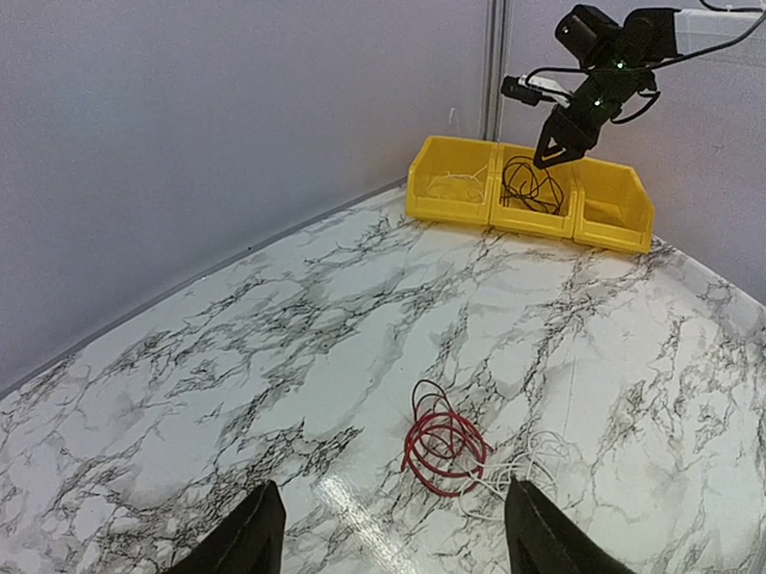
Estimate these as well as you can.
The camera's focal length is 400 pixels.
Input: I need to know whether the small red coil at x=445, y=445 is less than 19 inches from the hand's fingertips. (Y/N)
Output: Y
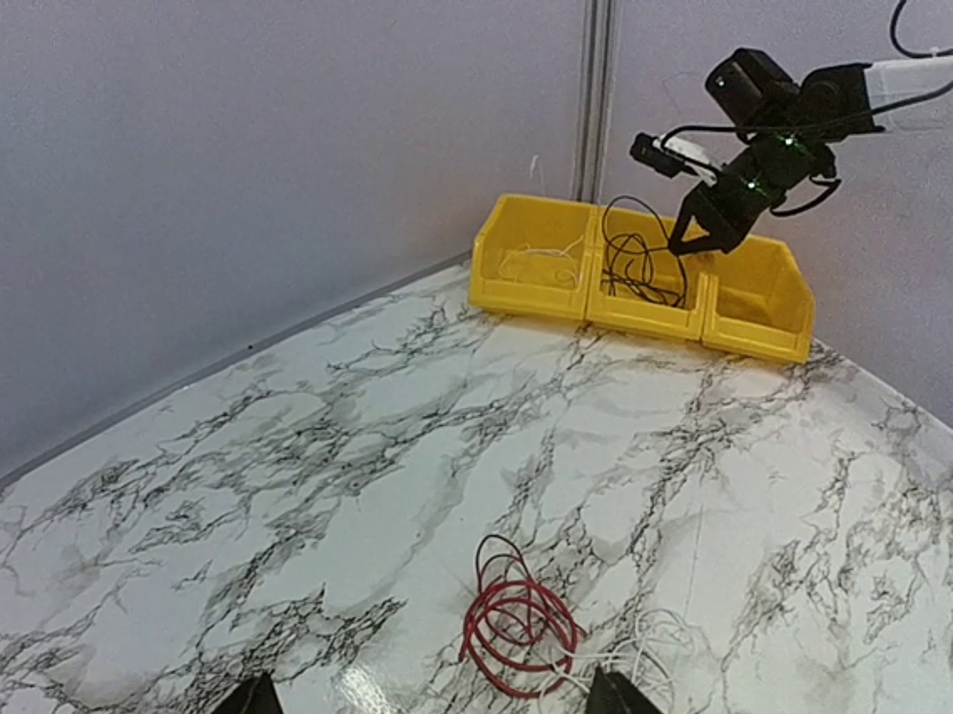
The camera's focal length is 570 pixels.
Input: I need to know whether the small red coil at x=515, y=617 is less than 8 inches from the hand's fingertips. (Y/N)
Output: N
